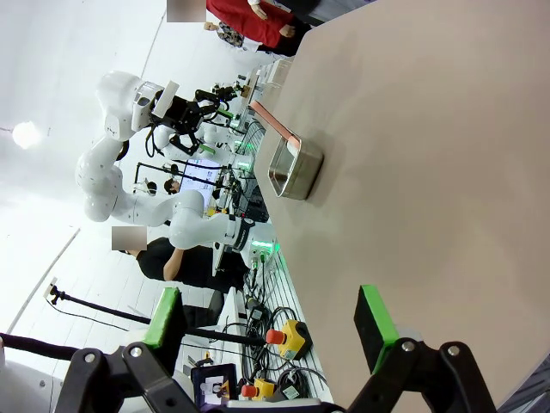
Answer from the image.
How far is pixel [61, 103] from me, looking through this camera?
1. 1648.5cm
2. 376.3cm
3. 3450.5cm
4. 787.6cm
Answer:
2.
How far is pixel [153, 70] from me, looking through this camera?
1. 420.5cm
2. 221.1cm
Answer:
1.
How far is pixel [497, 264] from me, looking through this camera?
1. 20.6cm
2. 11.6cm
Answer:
1.
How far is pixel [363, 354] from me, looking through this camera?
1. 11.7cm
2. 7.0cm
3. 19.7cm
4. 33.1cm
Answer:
4.
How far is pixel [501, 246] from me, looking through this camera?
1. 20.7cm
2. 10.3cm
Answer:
1.
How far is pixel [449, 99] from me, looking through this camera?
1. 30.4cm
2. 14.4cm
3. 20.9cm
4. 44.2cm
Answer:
1.
